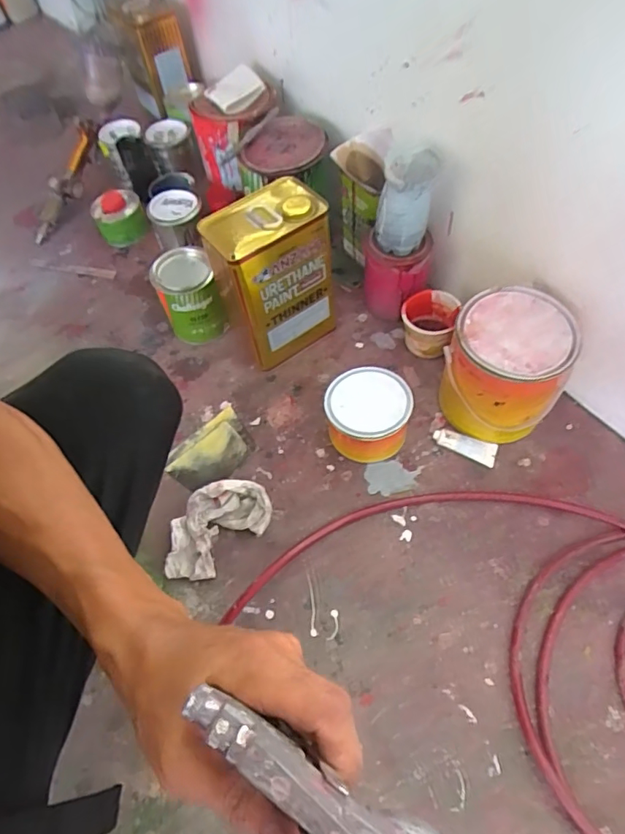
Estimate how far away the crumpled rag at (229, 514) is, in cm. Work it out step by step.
Edge pixels: (165, 575), (262, 486)
True size ≈ 18.1 cm
Apparent size = √((262 - 165)² + (575 - 486)²) = 132 px
Focal length ≈ 510 px
Distance from the camera = focal length × true size / apparent size = 510 × 18.1 / 132 = 69.9 cm
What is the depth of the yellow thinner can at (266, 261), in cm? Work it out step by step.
Edge pixels: (246, 195), (321, 339)
True size ≈ 25.1 cm
Apparent size = √((321 - 246)² + (339 - 195)²) = 162 px
Distance from the camera = focal length × true size / apparent size = 510 × 25.1 / 162 = 79.0 cm
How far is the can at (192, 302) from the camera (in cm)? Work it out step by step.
Edge pixels: (167, 251), (210, 341)
True size ≈ 17.1 cm
Apparent size = √((210 - 167)² + (341 - 251)²) = 100 px
Distance from the camera = focal length × true size / apparent size = 510 × 17.1 / 100 = 87.2 cm
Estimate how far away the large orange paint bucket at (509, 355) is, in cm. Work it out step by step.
Edge pixels: (509, 286), (509, 443)
True size ≈ 22.2 cm
Apparent size = 443 - 286 = 157 px
Distance from the camera = focal length × true size / apparent size = 510 × 22.2 / 157 = 72.1 cm
